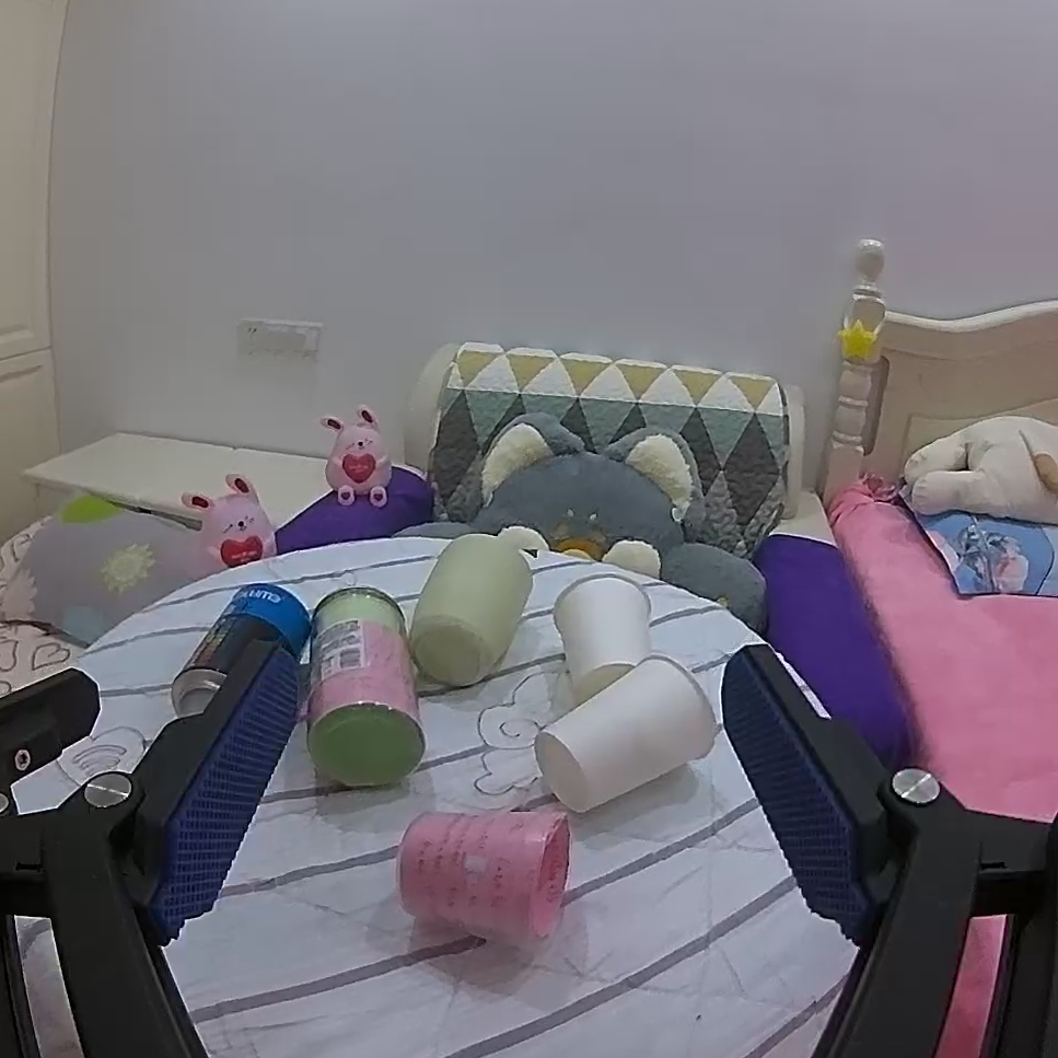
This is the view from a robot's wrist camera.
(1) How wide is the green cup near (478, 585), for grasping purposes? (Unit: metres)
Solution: About 0.072 metres
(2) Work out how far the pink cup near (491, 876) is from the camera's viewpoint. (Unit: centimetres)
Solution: About 24.7 centimetres
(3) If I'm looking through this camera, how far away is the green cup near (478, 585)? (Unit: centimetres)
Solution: About 48.0 centimetres
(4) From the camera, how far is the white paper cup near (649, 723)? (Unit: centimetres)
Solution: About 34.9 centimetres
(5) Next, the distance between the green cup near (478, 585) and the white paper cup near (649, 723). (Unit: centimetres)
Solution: About 17.4 centimetres
